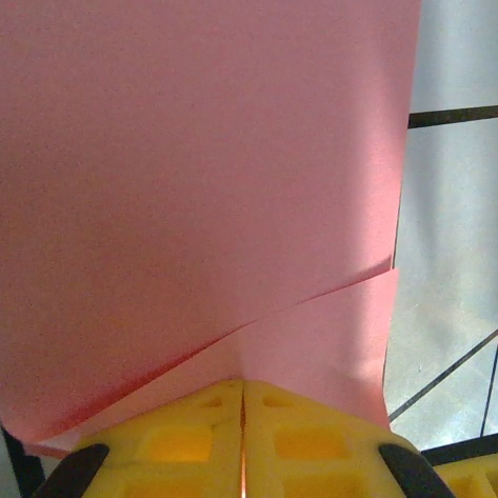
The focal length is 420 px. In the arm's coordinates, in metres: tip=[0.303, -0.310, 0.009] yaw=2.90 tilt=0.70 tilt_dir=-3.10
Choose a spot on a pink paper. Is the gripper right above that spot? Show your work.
Pink paper: at (157, 171)
Going straight down, the gripper lands at: (237, 397)
Gap right in the image ≈ -0.018 m
Gap up in the image ≈ 0.052 m
Image right, in the arm's axes = (cos(yaw), sin(yaw)) = (cos(2.90), sin(2.90)) = (-0.971, 0.239)
Image up, in the arm's axes = (-sin(yaw), cos(yaw)) = (-0.239, -0.971)
Move = gap right × image right + gap up × image up = -0.018 × (-0.971, 0.239) + 0.052 × (-0.239, -0.971) = (0.005, -0.055) m
New position = tip + move = (0.303, -0.310) + (0.005, -0.055) = (0.308, -0.365) m
Length of the move = √(0.005² + (-0.055)²) = 0.055 m
Lined up (within 0.02 m)? 0.055 ≥ 0.02, so no
